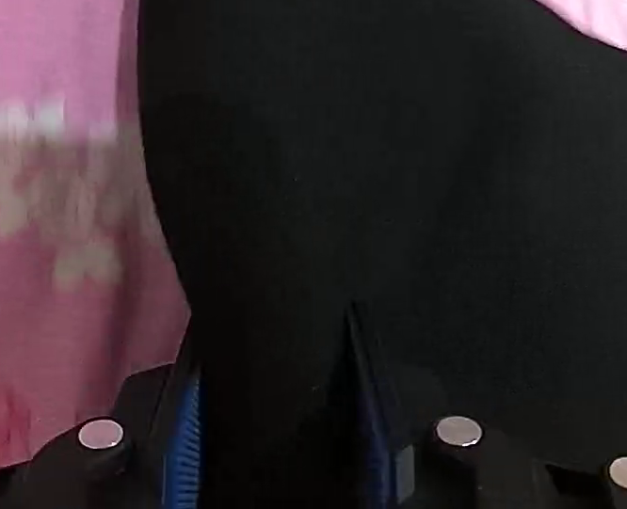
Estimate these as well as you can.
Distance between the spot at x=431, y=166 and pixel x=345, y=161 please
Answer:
About 3.2 cm.
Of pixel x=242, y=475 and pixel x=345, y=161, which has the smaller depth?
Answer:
Pixel x=242, y=475.
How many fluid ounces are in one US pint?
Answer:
There are 16 US fluid ounces in one US pint.
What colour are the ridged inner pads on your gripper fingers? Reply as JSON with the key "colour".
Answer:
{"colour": "blue"}
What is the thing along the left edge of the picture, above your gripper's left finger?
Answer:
It looks like pink patterned fabric with some pale patches.
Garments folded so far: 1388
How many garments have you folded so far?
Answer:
1388 garments
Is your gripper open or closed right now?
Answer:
My gripper is open, with a gap between its two fingers.
